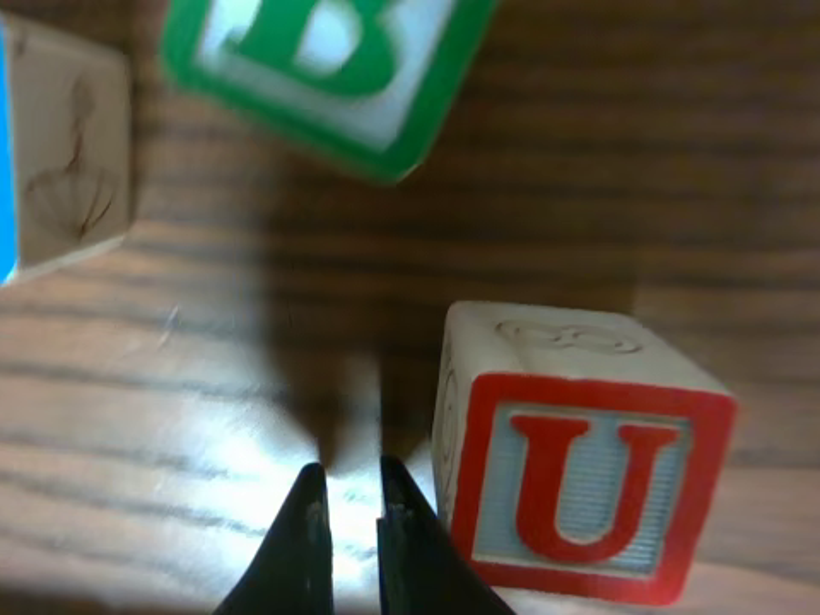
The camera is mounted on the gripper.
To reach the block at (583, 426), how far do I go left or right, up or down, forward or back? Roughly is fine.
It needs 29 millimetres to the right, 32 millimetres up and 20 millimetres back.
